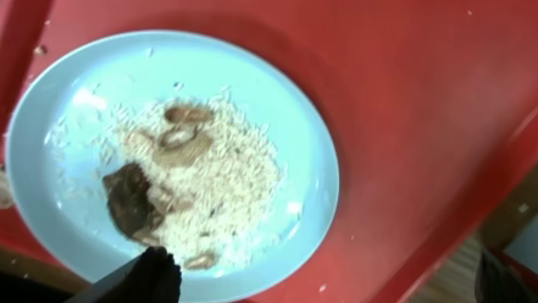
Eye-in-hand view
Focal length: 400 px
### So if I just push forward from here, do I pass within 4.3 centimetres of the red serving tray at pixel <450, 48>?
No.

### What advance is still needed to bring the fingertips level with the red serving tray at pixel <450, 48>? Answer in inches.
I'd say 6.2 inches.

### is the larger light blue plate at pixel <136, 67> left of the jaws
Yes.

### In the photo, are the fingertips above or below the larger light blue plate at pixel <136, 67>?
In the photo, the fingertips are below the larger light blue plate at pixel <136, 67>.

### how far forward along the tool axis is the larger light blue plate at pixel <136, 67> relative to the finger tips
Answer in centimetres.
Roughly 13.3 centimetres ahead of the tips.

